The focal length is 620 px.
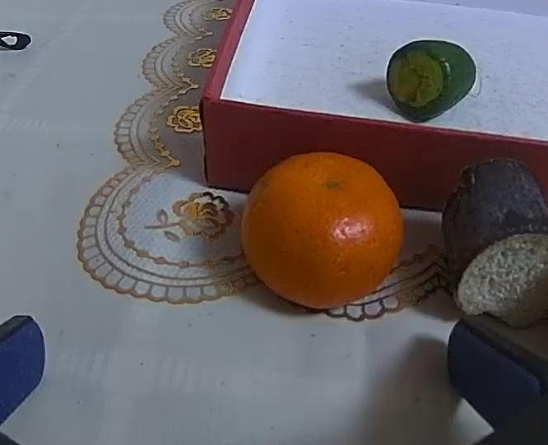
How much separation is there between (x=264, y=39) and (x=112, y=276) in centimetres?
14.9

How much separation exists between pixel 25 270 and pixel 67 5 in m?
0.206

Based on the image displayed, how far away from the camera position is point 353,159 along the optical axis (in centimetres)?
16.9

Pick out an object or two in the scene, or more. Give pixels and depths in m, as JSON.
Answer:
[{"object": "red box", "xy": [374, 139], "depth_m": 0.175}]

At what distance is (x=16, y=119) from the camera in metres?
0.229

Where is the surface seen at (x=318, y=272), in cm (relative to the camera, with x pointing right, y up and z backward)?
(1.1, -1.2, -15.1)

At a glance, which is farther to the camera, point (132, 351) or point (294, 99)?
point (294, 99)

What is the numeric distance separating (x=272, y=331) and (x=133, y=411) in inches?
1.65

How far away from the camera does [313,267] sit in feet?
0.495

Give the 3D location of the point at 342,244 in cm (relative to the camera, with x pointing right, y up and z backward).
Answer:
(1.7, -0.5, -15.0)

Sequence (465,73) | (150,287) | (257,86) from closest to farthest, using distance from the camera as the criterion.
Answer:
(150,287) < (465,73) < (257,86)

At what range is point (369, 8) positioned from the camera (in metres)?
0.310

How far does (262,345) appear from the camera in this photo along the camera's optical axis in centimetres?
15.5

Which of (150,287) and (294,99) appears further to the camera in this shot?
(294,99)

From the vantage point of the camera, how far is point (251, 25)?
26.3 cm

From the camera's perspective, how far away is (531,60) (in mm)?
276

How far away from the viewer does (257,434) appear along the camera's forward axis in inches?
5.34
